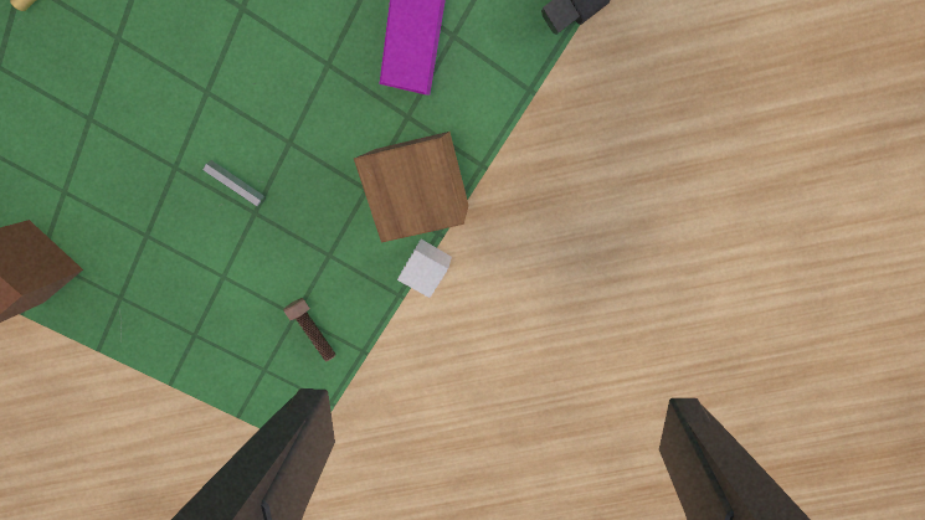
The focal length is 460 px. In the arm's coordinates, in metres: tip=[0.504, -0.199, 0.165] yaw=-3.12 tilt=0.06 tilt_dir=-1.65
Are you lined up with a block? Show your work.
Block: at (414, 186)
Going straight down, the gripper lands at: (497, 228)
Gap right in the image ≈ -0.040 m
Gap up in the image ≈ 0.031 m
Image right, in the arm's axes = (cos(yaw), sin(yaw)) = (cos(-3.12), sin(-3.12)) = (-1.000, -0.022)
Image up, in the arm's axes = (-sin(yaw), cos(yaw)) = (0.022, -1.000)
Move = gap right · image right + gap up · image up = -0.040 · (-1.000, -0.022) + 0.031 · (0.022, -1.000) = (0.041, -0.030) m
New position = tip + move = (0.504, -0.199) + (0.041, -0.030) = (0.545, -0.229) m
Length of the move = √(0.041² + (-0.030)²) = 0.051 m
Lined up (within 0.02 m)? 0.051 ≥ 0.02, so no
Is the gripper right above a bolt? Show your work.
Bolt: at (309, 327)
Going straight down, the gripper lands at: (497, 228)
Gap right in the image ≈ -0.111 m
Gap up in the image ≈ -0.062 m
Image right, in the arm's axes = (cos(yaw), sin(yaw)) = (cos(-3.12), sin(-3.12)) = (-1.000, -0.022)
Image up, in the arm's axes = (-sin(yaw), cos(yaw)) = (0.022, -1.000)
Move = gap right · image right + gap up · image up = -0.111 · (-1.000, -0.022) + (-0.062) · (0.022, -1.000) = (0.110, 0.064) m
New position = tip + move = (0.504, -0.199) + (0.110, 0.064) = (0.614, -0.135) m
Length of the move = √(0.110² + 0.064²) = 0.127 m
Lined up (within 0.02 m)? 0.127 ≥ 0.02, so no
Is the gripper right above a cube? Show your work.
Cube: at (425, 268)
Going straight down, the gripper lands at: (497, 228)
Gap right in the image ≈ -0.039 m
Gap up in the image ≈ -0.018 m
Image right, in the arm's axes = (cos(yaw), sin(yaw)) = (cos(-3.12), sin(-3.12)) = (-1.000, -0.022)
Image up, in the arm's axes = (-sin(yaw), cos(yaw)) = (0.022, -1.000)
Move = gap right · image right + gap up · image up = -0.039 · (-1.000, -0.022) + (-0.018) · (0.022, -1.000) = (0.039, 0.019) m
New position = tip + move = (0.504, -0.199) + (0.039, 0.019) = (0.543, -0.180) m
Length of the move = √(0.039² + 0.019²) = 0.043 m
Lined up (within 0.02 m)? 0.043 ≥ 0.02, so no
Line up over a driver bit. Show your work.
Driver bit: at (234, 183)
Going straight down, the gripper lands at: (497, 228)
Gap right in the image ≈ -0.143 m
Gap up in the image ≈ 0.023 m
Image right, in the arm's axes = (cos(yaw), sin(yaw)) = (cos(-3.12), sin(-3.12)) = (-1.000, -0.022)
Image up, in the arm's axes = (-sin(yaw), cos(yaw)) = (0.022, -1.000)
Move = gap right · image right + gap up · image up = -0.143 · (-1.000, -0.022) + 0.023 · (0.022, -1.000) = (0.144, -0.020) m
New position = tip + move = (0.504, -0.199) + (0.144, -0.020) = (0.648, -0.219) m
Length of the move = √(0.144² + (-0.020)²) = 0.145 m
Lined up to begin with (within 0.02 m)? 0.145 ≥ 0.02, so no
